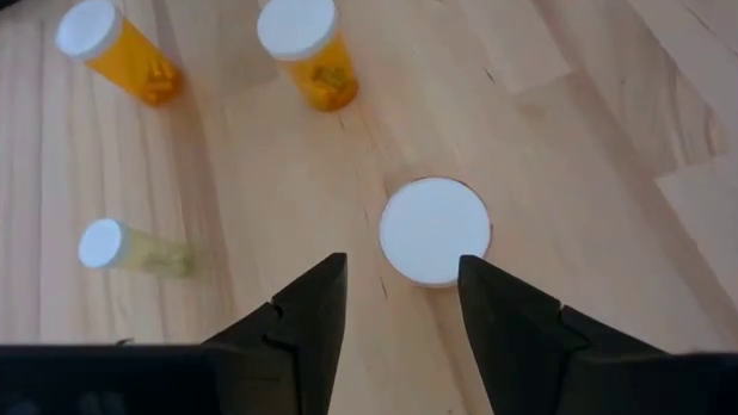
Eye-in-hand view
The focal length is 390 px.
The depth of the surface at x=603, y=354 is 5.6 centimeters.
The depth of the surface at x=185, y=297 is 24.8 centimeters.
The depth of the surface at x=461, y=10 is 26.8 centimeters.
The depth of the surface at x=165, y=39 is 32.4 centimeters.
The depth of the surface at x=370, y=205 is 23.9 centimeters.
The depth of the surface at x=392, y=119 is 25.4 centimeters.
